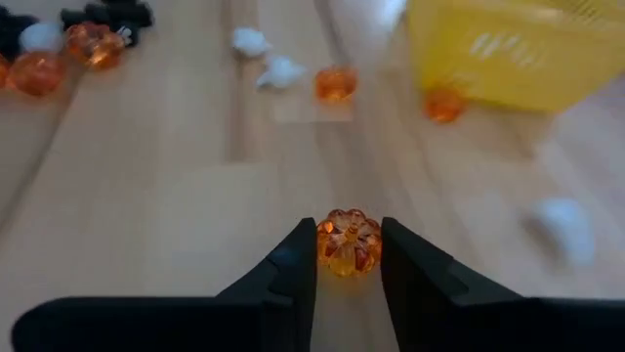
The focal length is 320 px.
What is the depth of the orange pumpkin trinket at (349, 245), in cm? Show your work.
Real size ≈ 2.2 cm
Edge pixels: (349, 209), (349, 276)
Size in pixels = 276 - 209 = 67 px
Depth = focal length · real size / size in pixels = 320 · 2.2 / 67 = 10.5 cm
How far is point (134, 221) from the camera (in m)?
0.116
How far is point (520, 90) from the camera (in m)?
0.179
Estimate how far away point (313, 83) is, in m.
0.183
